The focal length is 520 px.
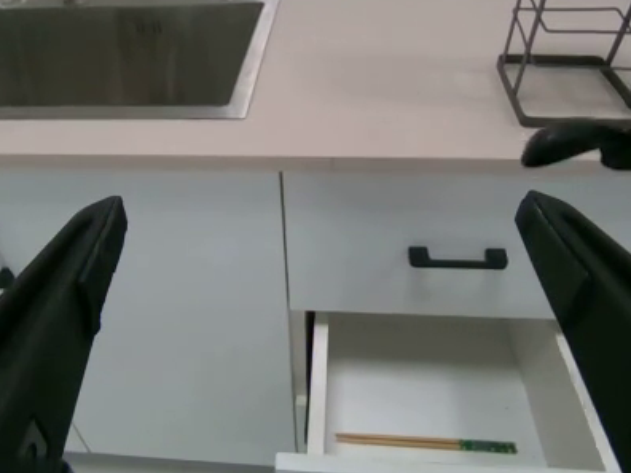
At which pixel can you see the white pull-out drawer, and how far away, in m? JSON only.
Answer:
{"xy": [458, 397], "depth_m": 0.766}

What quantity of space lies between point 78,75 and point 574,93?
0.792m

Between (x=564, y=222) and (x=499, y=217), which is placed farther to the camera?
(x=499, y=217)

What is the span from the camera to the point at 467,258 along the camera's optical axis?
0.589m

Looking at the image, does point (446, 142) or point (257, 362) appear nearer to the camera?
point (446, 142)

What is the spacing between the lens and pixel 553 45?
685 mm

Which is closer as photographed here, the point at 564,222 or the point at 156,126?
the point at 564,222

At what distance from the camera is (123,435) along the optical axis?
2.945 ft

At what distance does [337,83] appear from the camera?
61.1cm

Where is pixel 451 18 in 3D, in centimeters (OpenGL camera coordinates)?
(19.4, 31.2, -76.8)

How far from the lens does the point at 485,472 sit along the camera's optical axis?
52.4 centimetres

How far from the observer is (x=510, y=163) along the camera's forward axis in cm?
48.9

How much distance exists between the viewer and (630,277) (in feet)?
0.330

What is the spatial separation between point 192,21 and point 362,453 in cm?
71.2

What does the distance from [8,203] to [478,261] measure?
0.513 metres

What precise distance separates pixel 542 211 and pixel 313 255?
0.471m

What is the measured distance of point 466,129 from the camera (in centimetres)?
52.6

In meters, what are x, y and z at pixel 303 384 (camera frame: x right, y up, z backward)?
(-0.018, -0.215, -0.759)
